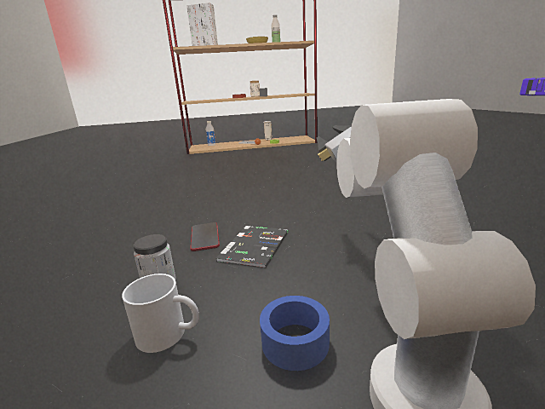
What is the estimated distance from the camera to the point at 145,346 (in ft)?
1.568

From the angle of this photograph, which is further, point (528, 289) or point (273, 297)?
point (273, 297)

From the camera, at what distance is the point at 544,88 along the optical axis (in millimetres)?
449

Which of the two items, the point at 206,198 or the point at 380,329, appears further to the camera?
the point at 206,198

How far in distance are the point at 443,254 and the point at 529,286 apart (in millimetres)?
75

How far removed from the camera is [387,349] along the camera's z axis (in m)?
0.417

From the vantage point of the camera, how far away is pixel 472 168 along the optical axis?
1323 millimetres

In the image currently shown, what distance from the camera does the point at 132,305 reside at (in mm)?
451

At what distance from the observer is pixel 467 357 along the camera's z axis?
31.1 centimetres

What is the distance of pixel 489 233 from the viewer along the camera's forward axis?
309mm

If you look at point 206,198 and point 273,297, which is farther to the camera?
point 206,198

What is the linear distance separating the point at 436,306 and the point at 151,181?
1.389 metres

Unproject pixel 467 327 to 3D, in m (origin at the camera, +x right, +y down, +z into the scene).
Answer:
(0.179, 0.113, 0.282)

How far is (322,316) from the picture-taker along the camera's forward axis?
18.32 inches

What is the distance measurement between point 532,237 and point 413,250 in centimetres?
67.5

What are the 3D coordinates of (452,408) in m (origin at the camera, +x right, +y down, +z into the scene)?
(0.195, 0.221, 0.334)

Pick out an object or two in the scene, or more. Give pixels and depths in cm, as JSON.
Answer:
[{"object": "mug", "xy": [157, 315], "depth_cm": 46.3}, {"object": "book", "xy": [253, 246], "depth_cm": 76.5}, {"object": "jar", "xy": [153, 256], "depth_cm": 59.8}, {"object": "phone", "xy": [204, 237], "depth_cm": 83.3}]

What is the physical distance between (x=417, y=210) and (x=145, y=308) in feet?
1.284
